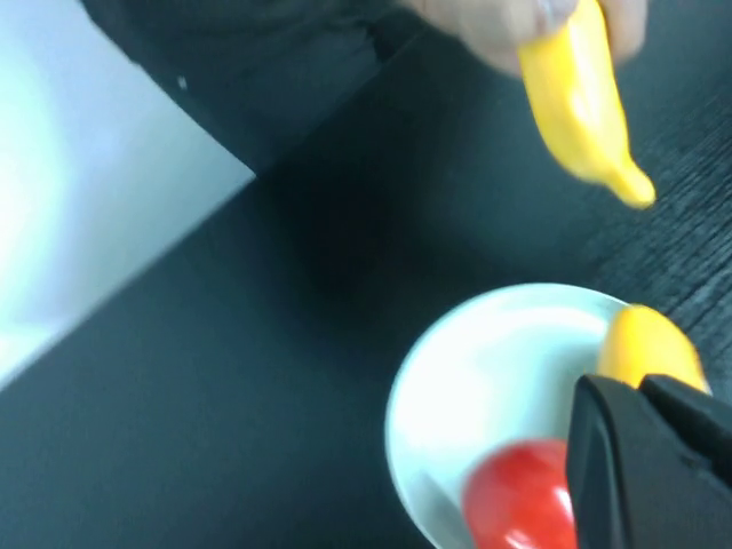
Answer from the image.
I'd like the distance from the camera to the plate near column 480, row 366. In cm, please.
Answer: 43.7
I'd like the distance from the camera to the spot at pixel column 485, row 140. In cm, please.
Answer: 52.6
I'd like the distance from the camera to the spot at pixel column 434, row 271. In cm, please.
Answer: 49.1
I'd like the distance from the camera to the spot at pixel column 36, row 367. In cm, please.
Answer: 56.4
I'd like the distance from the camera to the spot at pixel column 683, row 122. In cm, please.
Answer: 47.1
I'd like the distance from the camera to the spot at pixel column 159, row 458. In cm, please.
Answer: 49.3
